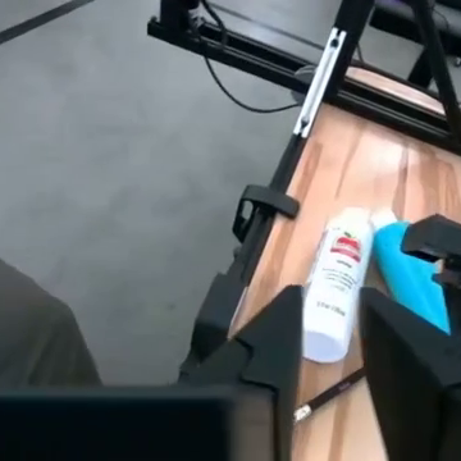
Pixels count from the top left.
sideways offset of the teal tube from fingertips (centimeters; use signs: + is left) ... -10.1
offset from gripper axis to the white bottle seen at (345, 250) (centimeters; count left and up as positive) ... -3.6, -9.0
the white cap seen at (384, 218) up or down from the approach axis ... down
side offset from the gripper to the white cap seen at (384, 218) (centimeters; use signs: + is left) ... -8.5
